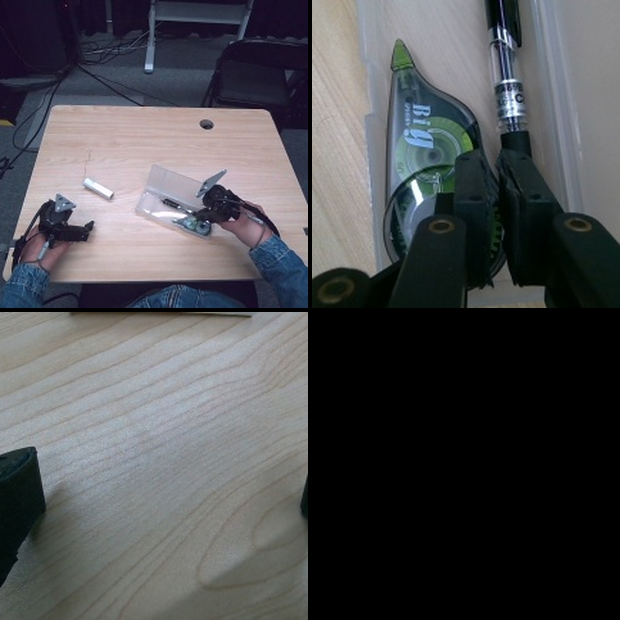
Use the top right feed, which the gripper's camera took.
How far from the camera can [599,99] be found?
137mm

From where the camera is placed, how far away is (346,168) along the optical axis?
0.14 metres

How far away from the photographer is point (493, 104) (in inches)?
5.40

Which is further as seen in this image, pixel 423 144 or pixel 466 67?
pixel 466 67

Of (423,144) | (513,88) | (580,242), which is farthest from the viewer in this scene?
(513,88)

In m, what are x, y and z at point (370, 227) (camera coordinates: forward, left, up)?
(0.133, 0.041, -0.032)

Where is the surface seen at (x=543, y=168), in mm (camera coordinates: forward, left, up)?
(134, -34, -6)

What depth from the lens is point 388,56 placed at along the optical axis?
140 millimetres

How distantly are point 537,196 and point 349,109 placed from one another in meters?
0.10

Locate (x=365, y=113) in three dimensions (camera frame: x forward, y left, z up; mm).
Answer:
(138, 45, 18)

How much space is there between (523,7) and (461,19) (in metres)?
0.03

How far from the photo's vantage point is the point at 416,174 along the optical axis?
0.10m

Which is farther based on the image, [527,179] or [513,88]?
[513,88]

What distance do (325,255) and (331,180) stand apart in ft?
0.11

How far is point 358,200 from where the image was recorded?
0.13 metres

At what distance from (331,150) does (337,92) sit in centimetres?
2.7

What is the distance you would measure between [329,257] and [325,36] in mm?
99

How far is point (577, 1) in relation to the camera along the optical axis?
142mm

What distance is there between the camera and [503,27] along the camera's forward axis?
131mm

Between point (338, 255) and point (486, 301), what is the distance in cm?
6.7

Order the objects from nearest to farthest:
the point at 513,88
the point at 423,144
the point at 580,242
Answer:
1. the point at 580,242
2. the point at 423,144
3. the point at 513,88

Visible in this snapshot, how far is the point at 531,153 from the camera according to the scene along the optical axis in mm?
128

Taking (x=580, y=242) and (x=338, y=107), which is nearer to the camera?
(x=580, y=242)
